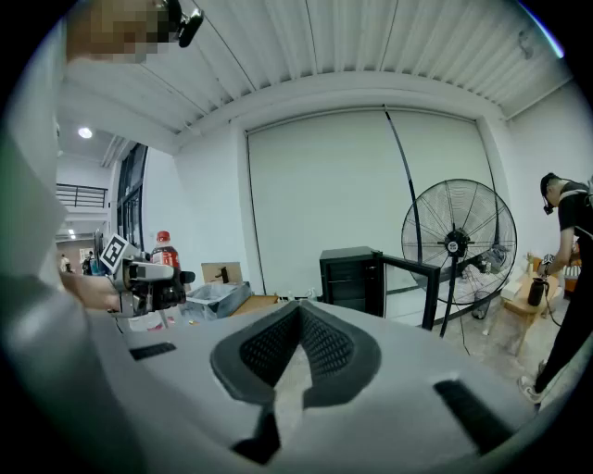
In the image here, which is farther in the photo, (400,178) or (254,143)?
(254,143)

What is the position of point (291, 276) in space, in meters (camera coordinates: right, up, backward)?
(-0.073, -0.468, -1.534)

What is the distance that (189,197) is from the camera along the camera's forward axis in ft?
5.075

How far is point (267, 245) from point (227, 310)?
80.2 centimetres

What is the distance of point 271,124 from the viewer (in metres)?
1.478

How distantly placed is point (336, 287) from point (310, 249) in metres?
0.490

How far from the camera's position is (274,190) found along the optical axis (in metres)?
1.527

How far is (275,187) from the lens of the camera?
1523mm

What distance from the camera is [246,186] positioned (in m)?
1.526

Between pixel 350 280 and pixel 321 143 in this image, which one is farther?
pixel 321 143

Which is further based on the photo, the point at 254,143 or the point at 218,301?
the point at 254,143

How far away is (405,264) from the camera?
20.98 inches

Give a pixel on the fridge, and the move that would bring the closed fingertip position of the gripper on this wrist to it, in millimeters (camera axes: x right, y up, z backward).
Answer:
(352, 279), offset (390, -257, -810)

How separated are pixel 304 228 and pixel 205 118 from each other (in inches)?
78.98

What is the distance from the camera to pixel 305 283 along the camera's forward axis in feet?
4.938

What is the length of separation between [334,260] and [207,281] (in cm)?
158.2

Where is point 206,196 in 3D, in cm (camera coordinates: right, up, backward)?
(-111.1, 46.3, -148.3)

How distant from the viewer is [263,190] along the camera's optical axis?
155.5 centimetres
